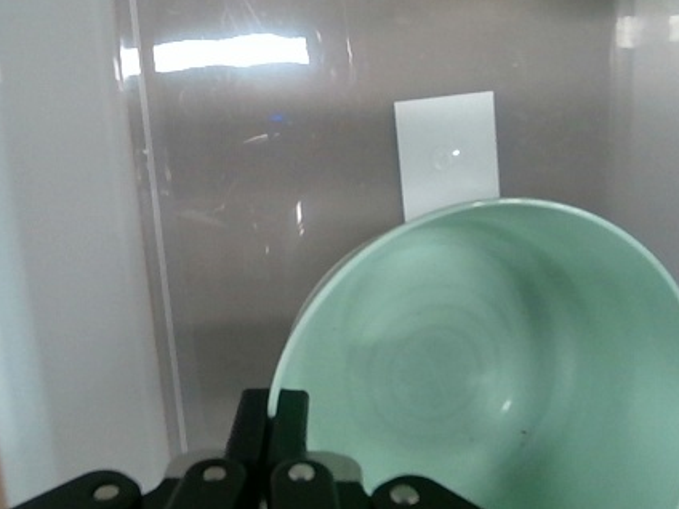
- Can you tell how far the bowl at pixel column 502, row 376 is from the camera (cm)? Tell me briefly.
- About 22.5cm.
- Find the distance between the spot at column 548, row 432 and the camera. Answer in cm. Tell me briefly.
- Estimated at 21.4cm.
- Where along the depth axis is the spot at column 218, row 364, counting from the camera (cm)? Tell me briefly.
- Depth: 23.0cm.
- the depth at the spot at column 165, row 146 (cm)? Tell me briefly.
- Estimated at 21.0cm.
